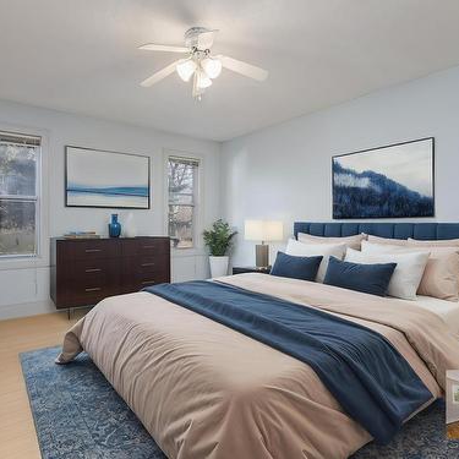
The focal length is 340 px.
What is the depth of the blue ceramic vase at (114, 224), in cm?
443.0
